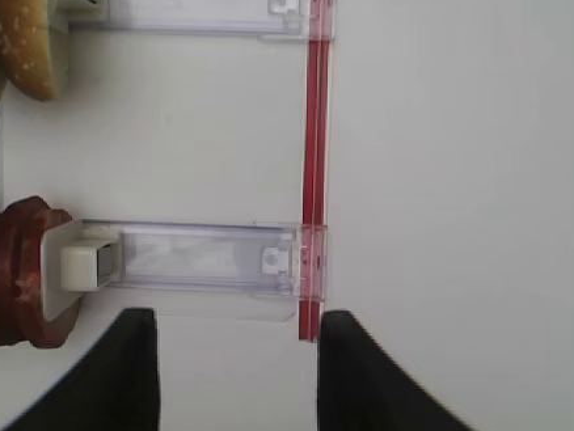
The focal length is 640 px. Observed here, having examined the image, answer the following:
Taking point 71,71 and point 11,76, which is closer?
point 11,76

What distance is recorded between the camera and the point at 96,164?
311 mm

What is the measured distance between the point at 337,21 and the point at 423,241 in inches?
4.54

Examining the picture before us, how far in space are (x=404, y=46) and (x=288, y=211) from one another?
0.319ft

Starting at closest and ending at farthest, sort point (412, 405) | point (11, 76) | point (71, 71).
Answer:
point (412, 405), point (11, 76), point (71, 71)

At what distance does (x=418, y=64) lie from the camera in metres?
0.311

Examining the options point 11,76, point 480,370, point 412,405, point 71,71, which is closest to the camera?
point 412,405

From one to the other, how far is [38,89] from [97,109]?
57 mm

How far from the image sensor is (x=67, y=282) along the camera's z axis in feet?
0.890

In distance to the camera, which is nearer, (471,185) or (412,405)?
(412,405)

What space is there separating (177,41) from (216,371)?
0.166 meters

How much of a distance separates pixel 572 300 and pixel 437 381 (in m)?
0.076

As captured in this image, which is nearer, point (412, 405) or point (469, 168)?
point (412, 405)

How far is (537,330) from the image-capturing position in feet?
1.077

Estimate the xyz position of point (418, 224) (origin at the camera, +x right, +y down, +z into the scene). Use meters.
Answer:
(0.064, 0.004, 0.320)

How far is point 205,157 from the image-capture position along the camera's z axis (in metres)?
0.313

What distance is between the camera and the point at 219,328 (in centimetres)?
32.3

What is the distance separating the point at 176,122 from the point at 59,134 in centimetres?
5.8

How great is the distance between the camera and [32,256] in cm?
25.4

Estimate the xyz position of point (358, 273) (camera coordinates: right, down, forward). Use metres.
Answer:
(0.035, 0.028, 0.322)

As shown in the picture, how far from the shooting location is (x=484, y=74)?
0.313 m

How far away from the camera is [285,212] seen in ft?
1.040

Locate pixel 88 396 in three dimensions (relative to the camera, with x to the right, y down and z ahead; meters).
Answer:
(-0.026, 0.024, 0.085)
